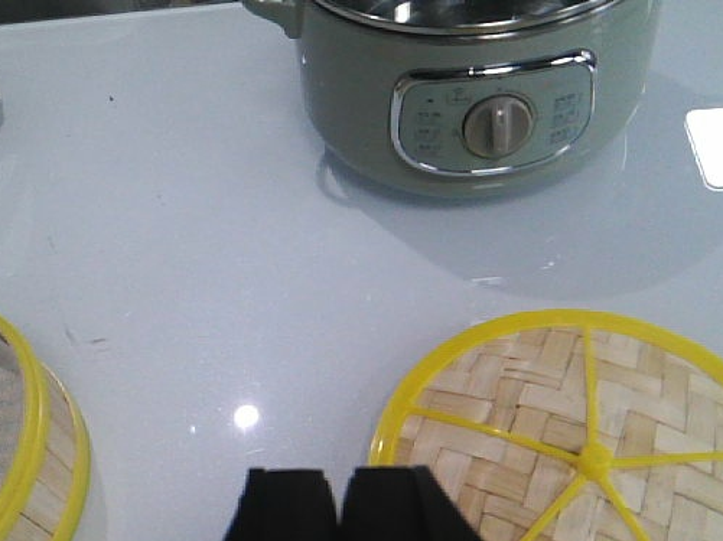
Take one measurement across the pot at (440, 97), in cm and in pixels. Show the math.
Physical span ~ 22.0 cm
Opposite edges: (305, 98), (638, 98)
Span in pixels = 638 - 305 = 333 px
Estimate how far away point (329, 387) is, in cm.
43.1
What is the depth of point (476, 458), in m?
0.36
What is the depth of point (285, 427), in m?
0.42
